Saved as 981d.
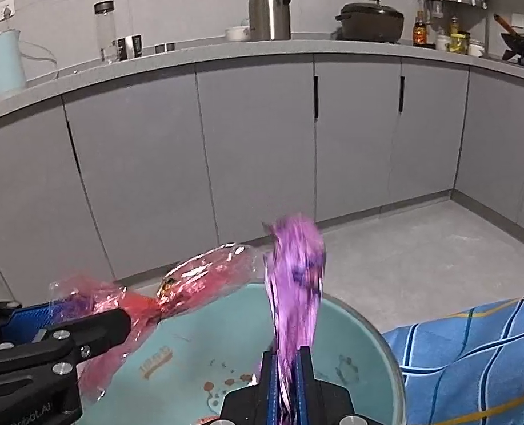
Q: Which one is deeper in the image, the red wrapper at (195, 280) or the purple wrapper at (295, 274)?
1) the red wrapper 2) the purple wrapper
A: 1
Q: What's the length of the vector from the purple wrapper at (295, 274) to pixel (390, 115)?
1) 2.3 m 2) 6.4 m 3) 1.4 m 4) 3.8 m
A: 3
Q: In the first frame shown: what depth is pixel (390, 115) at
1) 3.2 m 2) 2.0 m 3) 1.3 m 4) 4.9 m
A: 3
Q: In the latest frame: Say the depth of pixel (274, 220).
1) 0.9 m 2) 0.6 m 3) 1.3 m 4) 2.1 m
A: 3
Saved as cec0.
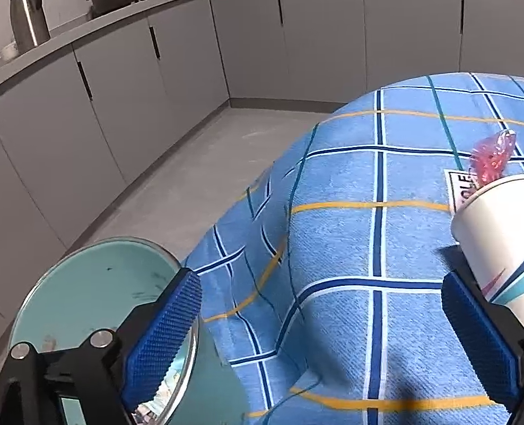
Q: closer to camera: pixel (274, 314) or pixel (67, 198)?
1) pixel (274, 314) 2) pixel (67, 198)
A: 1
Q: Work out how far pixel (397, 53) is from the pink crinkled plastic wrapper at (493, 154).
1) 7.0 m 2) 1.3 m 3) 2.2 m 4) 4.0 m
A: 2
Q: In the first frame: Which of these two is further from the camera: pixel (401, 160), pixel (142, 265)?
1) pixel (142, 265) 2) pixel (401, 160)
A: 2
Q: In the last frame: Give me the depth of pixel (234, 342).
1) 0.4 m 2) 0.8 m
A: 1
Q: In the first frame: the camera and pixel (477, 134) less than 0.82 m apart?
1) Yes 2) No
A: 2
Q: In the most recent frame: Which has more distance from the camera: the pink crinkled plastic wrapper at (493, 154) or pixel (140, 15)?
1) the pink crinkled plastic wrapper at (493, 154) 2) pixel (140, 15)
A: 2
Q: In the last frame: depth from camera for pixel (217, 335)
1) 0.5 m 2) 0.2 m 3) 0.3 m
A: 1
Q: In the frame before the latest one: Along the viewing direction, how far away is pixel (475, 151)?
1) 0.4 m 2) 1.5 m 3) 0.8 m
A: 2
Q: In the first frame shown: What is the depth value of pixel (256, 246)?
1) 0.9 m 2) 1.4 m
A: 2
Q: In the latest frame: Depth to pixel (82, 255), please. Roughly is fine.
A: 0.3 m
